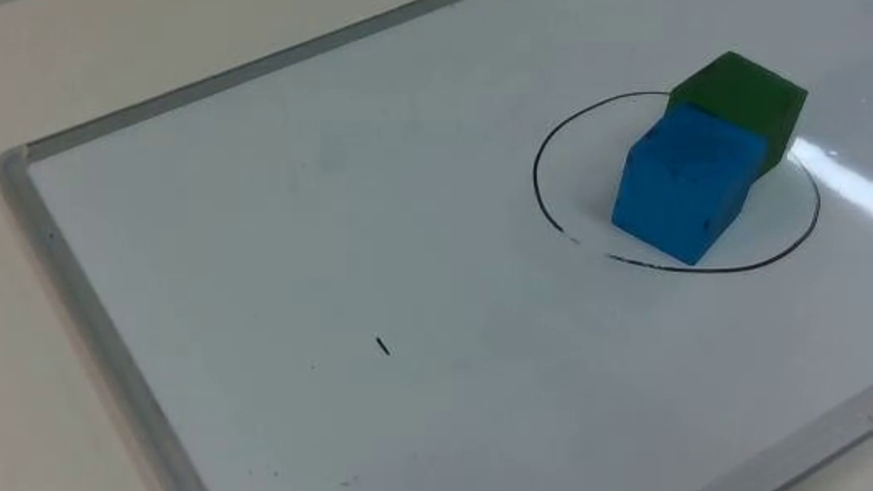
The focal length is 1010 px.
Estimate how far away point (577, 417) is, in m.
0.452
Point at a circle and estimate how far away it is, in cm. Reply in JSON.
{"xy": [578, 163], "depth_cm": 56.0}
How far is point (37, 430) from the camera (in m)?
0.459
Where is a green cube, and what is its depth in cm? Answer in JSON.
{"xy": [732, 89], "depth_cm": 51.3}
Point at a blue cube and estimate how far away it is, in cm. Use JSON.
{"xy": [692, 172], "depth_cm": 47.9}
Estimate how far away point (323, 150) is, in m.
0.576
